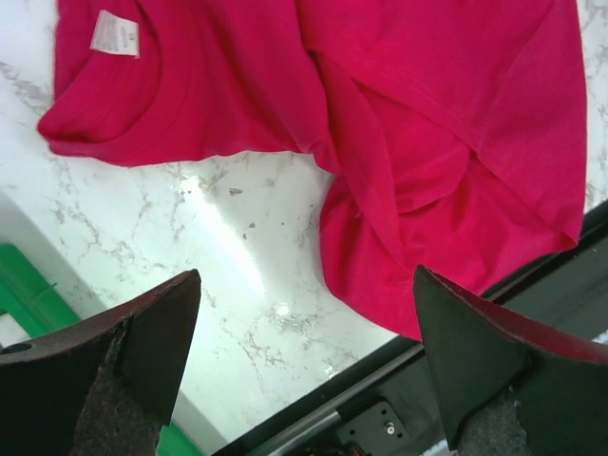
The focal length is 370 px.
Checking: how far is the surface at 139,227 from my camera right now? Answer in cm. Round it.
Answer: 32
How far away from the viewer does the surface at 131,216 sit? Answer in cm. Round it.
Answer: 31
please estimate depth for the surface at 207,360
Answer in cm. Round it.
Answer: 36
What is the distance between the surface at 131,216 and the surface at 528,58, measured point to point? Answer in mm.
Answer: 377
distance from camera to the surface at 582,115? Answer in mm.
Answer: 355
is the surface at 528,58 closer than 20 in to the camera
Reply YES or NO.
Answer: YES
